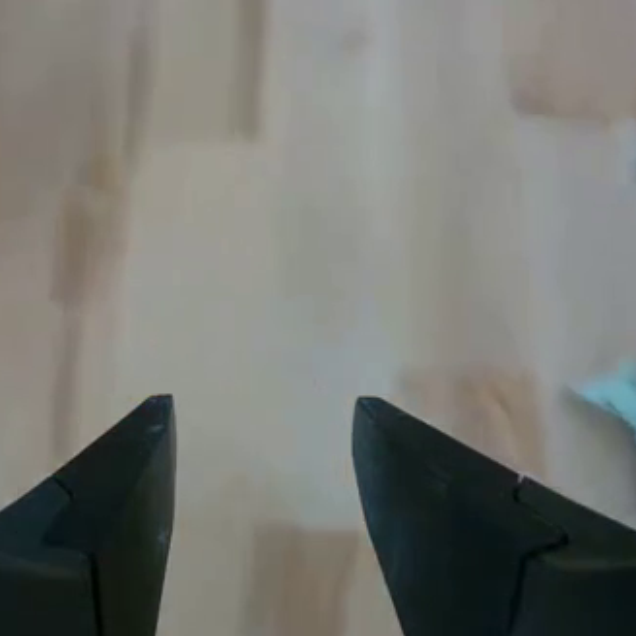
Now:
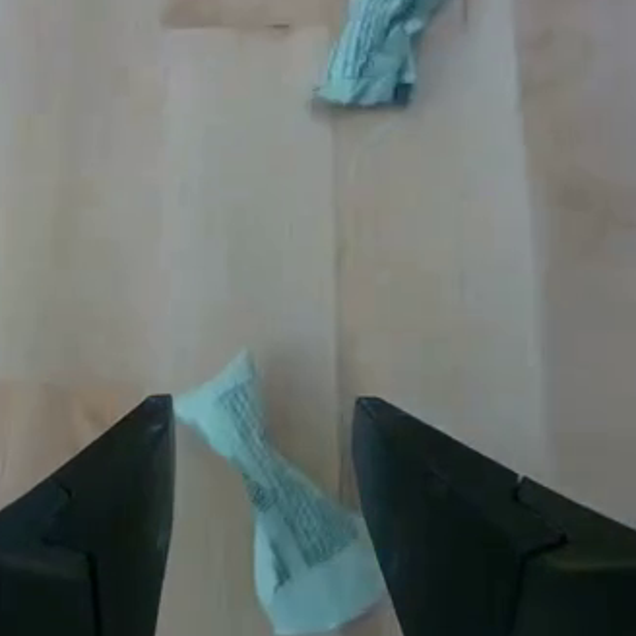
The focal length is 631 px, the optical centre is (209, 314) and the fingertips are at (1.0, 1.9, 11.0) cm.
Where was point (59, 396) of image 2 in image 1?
[468, 385]
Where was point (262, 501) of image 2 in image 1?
out of view
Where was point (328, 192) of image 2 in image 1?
out of view
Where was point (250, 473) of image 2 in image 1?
out of view
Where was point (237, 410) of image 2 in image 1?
out of view
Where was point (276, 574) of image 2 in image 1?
out of view
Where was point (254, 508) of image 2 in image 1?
out of view
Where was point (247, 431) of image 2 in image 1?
out of view
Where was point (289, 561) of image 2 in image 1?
out of view
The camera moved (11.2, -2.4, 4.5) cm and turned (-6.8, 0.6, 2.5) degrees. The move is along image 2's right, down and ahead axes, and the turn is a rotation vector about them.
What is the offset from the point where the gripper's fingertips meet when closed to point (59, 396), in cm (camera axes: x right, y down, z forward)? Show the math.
In image 1: (468, 385)
Lens distortion: small
With the camera's turn undone = (468, 385) rotated by (6.8, -0.6, -2.5) degrees = (460, 299)
Disparity in x = 460 - 59 = 401 px
Pixels from centre = 460 - 209 = 251 px
Depth = (focal length · move right - pixels from centre · move ahead) / disparity = (631 · 11.2 - 251 · 4.5) / 401 = (7067.2 - 1129.5) / 401 = 5937.7 / 401 = 14.8 cm
Right of the camera = (x - centre x) · depth / focal length = (59 - 209) · 14.8 / 631 = -3.5 cm
Down from the camera = (y - centre y) · depth / focal length = (396 - 314) · 14.8 / 631 = 1.9 cm
Offset = (right, down, depth) - fingertips = (-3.5, 1.9, 14.8) - (1.0, 1.9, 11.0) = (-4.5, 0.0, 3.8) cm
Between the fingers? no
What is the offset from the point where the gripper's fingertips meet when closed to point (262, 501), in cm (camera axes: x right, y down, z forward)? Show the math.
In image 1: out of view, so can't triangulate
Estimated depth ≈ 13.0 cm
Right of the camera = (x - centre x) · depth / focal length = (262 - 209) · 13.0 / 631 = 1.1 cm
Down from the camera = (y - centre y) · depth / focal length = (501 - 314) · 13.0 / 631 = 3.9 cm
Offset = (right, down, depth) - fingertips = (1.1, 3.9, 13.0) - (1.0, 1.9, 11.0) = (0.1, 2.0, 2.0) cm
Between the fingers? no
